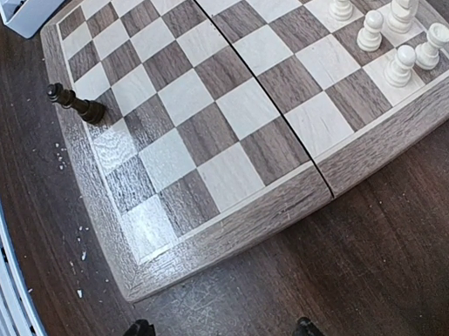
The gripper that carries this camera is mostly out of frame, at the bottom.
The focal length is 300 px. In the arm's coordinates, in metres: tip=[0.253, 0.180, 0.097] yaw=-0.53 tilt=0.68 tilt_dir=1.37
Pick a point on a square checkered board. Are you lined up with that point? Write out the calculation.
Square checkered board: at (192, 142)
Going straight down, the gripper lands at: (257, 291)
Gap right in the picture ≈ -0.032 m
Gap up in the picture ≈ 0.092 m
Picture right, in the arm's axes = (cos(yaw), sin(yaw)) = (cos(-0.53), sin(-0.53)) = (0.863, -0.506)
Picture up, in the arm's axes = (-sin(yaw), cos(yaw)) = (0.506, 0.863)
Move = gap right × picture right + gap up × picture up = -0.032 × (0.863, -0.506) + 0.092 × (0.506, 0.863) = (0.019, 0.096) m
New position = tip + move = (0.253, 0.180) + (0.019, 0.096) = (0.272, 0.276) m
Length of the move = √(0.019² + 0.096²) = 0.098 m
Lined up (within 0.02 m)? 0.098 ≥ 0.02, so no
